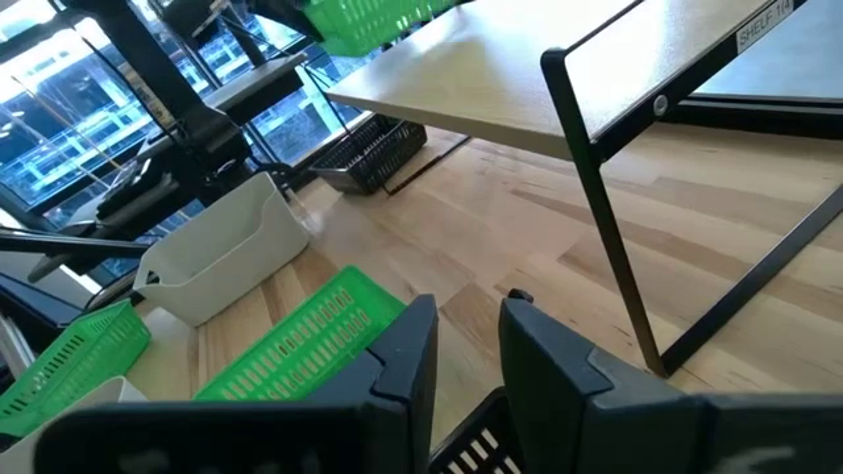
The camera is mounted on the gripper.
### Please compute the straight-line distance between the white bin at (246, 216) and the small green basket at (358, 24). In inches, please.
approx. 14.3 in

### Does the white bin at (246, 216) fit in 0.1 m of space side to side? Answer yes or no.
no

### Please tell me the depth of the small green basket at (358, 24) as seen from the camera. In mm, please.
approx. 366 mm

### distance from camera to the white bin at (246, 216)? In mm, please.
approx. 624 mm

